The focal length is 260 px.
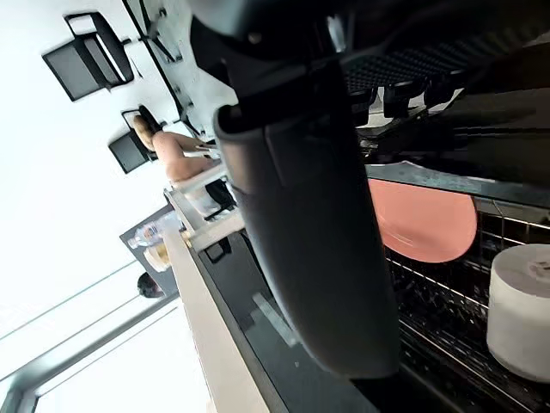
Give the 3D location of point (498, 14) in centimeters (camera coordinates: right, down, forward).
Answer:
(4.4, -4.0, 5.2)

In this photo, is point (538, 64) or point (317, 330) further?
point (538, 64)

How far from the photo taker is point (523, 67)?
149 mm

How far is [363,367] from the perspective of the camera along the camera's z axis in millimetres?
65

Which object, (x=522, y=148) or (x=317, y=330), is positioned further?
(x=522, y=148)

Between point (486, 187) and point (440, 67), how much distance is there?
0.067 meters

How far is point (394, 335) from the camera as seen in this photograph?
65 millimetres

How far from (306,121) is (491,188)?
0.368 feet

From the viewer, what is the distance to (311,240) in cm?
5.7

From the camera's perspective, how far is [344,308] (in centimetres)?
6.2

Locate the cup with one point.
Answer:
[524, 310]

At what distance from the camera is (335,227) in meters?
0.056

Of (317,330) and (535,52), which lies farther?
(535,52)

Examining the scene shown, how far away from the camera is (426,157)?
135 millimetres

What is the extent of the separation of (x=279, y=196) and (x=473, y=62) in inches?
2.39

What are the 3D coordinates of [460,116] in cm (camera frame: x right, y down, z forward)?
(10.8, -5.6, 15.6)

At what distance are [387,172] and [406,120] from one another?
4.7 centimetres

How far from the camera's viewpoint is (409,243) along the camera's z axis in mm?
430
